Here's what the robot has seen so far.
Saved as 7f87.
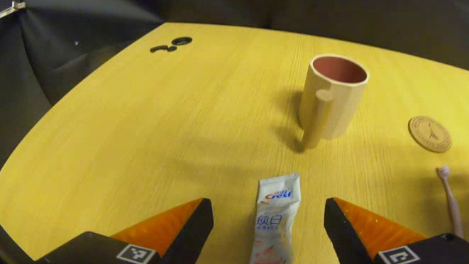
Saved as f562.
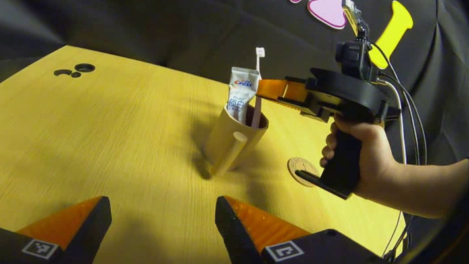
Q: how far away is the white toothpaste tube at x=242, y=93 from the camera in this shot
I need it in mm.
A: 325
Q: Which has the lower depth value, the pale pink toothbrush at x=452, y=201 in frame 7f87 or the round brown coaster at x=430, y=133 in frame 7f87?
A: pale pink toothbrush
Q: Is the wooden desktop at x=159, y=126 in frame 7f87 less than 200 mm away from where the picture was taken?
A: nope
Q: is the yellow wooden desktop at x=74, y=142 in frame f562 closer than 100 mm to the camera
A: nope
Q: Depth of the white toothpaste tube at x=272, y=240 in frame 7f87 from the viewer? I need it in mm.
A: 187
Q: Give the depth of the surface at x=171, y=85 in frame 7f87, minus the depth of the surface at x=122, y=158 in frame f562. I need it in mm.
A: 109
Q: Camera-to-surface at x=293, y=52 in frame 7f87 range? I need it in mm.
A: 453
